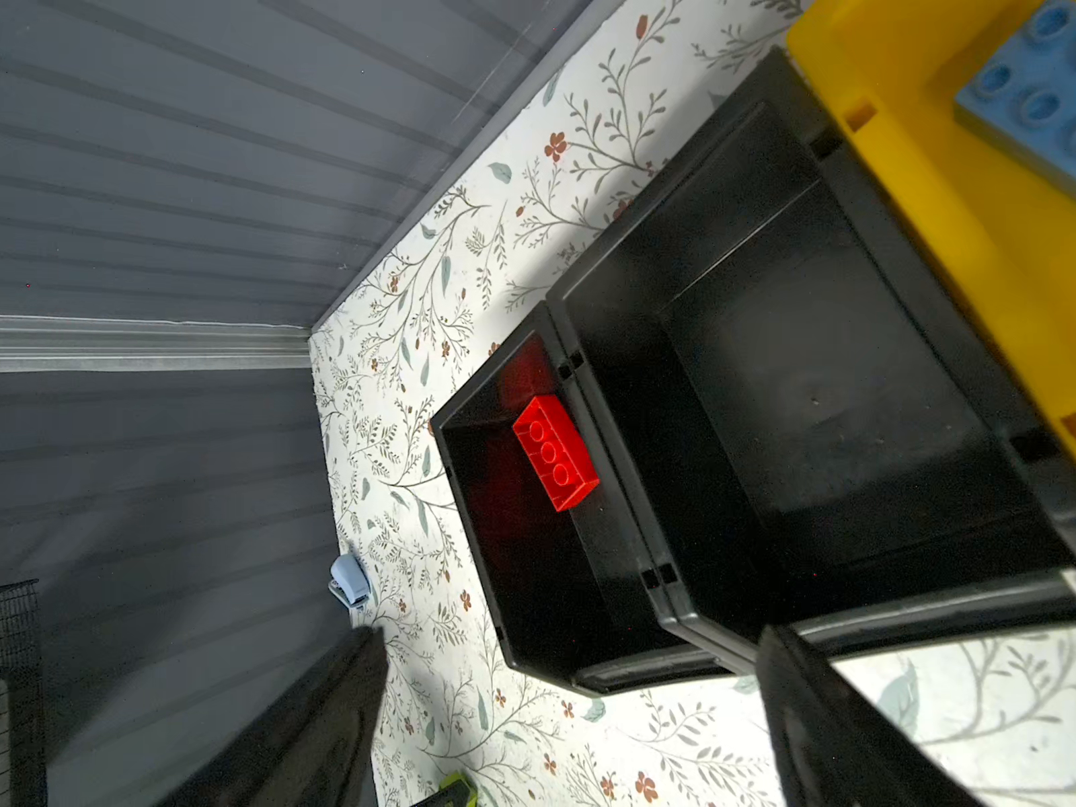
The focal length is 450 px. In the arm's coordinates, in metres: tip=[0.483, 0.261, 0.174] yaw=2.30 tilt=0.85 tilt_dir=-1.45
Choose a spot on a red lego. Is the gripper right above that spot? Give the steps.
Red lego: at (545, 430)
Going straight down, the gripper lands at: (807, 510)
Offset right in the image ≈ -0.151 m
Offset up in the image ≈ 0.026 m
Image right, in the arm's axes = (cos(yaw), sin(yaw)) = (cos(2.30), sin(2.30)) = (-0.666, 0.746)
Image up, in the arm's axes = (-sin(yaw), cos(yaw)) = (-0.746, -0.666)
Move = offset right · image right + offset up · image up = -0.151 · (-0.666, 0.746) + 0.026 · (-0.746, -0.666) = (0.081, -0.130) m
Target = tip + move = (0.483, 0.261) + (0.081, -0.130) = (0.564, 0.131) m
Length of the move = √(0.081² + (-0.130)²) = 0.153 m
Lined up (within 0.02 m)? 0.153 ≥ 0.02, so no
